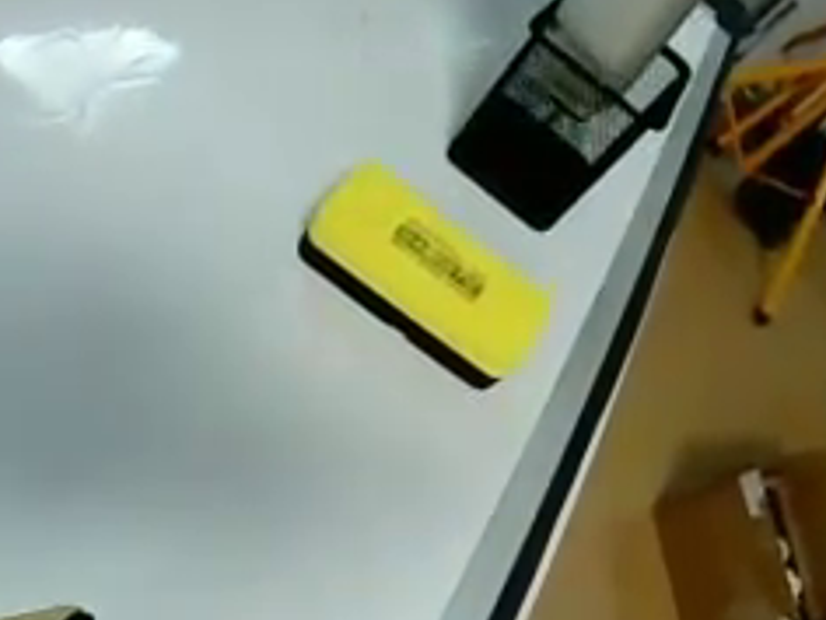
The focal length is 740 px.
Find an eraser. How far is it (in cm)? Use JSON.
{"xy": [425, 274], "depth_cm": 31.4}
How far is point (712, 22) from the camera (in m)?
0.664
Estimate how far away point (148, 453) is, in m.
0.242
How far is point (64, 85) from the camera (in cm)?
28.7
